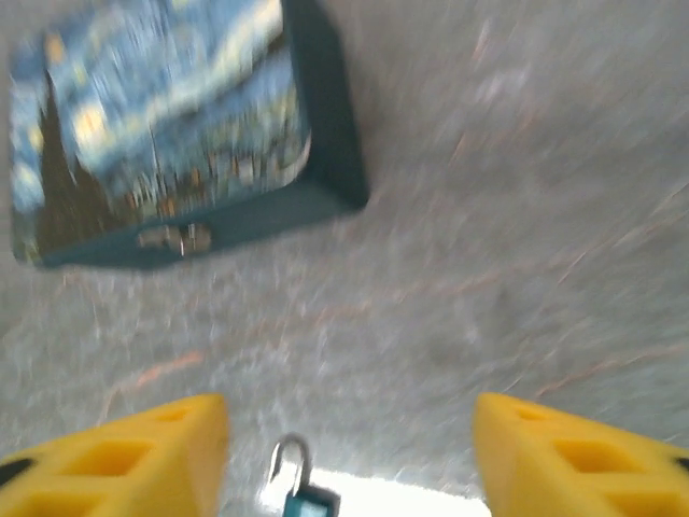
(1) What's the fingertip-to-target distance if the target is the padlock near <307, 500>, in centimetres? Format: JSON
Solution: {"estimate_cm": 15.1}
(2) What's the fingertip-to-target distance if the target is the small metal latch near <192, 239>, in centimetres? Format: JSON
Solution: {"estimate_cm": 14.1}
